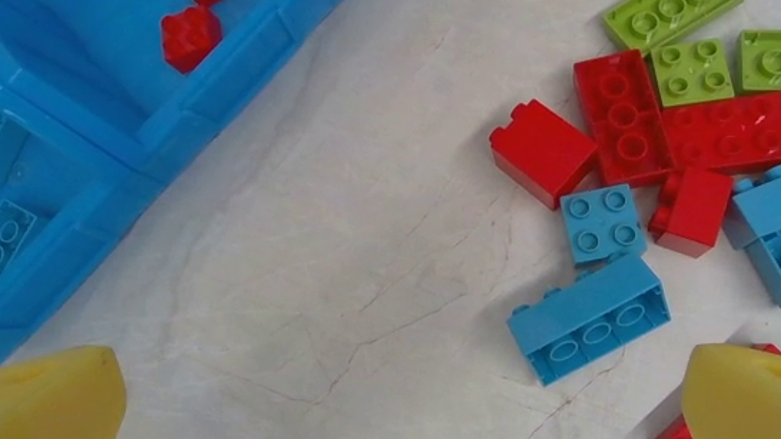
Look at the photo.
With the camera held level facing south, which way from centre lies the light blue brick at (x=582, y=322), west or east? West
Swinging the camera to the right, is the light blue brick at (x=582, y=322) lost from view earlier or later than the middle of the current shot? Later
